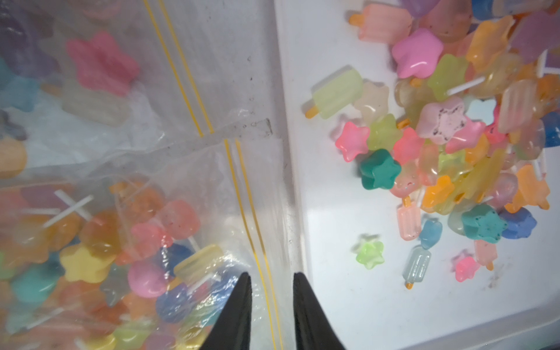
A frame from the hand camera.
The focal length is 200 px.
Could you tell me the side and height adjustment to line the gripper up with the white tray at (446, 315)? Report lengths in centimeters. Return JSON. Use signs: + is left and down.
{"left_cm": -15.8, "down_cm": 10.5}
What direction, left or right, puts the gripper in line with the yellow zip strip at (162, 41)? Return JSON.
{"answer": "left"}
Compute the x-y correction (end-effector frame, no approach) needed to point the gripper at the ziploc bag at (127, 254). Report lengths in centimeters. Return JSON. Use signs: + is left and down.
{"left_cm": 8.1, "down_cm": -0.2}
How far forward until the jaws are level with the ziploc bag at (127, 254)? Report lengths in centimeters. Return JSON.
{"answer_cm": 1.4}
